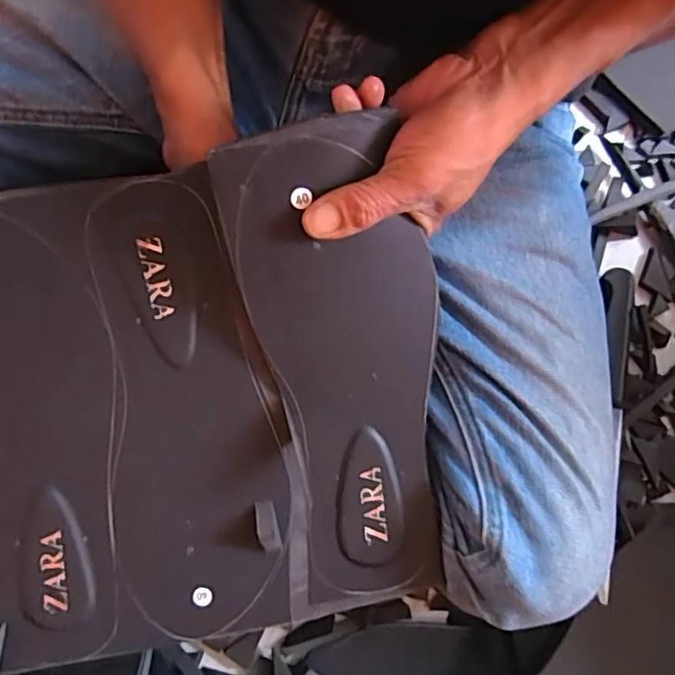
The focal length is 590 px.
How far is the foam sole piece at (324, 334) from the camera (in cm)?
31.7
